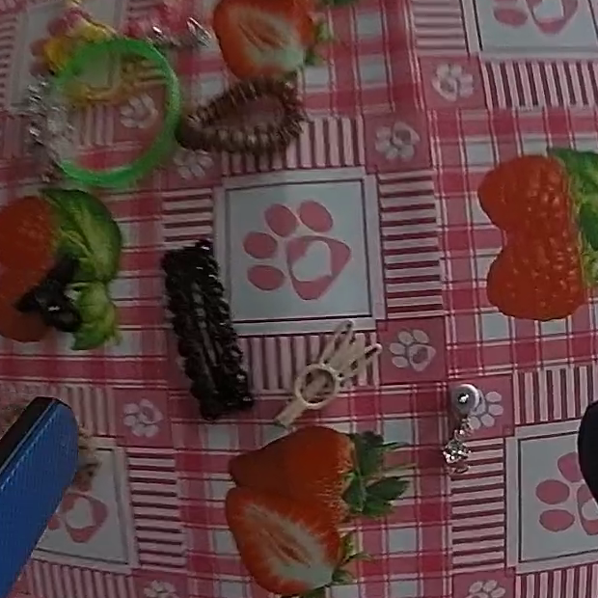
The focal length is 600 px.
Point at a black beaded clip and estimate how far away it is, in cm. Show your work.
Pixel: (194, 288)
Edges: (181, 248), (227, 415)
Apparent size = sqrt((227 - 181)**2 + (415 - 248)**2) = 173 px
Real size ~ 8.0 cm
Distance = focal length * real size / apparent size = 600 * 8.0 / 173 = 27.7 cm
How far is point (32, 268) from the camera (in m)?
0.284
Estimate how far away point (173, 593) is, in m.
0.251
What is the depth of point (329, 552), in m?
0.247
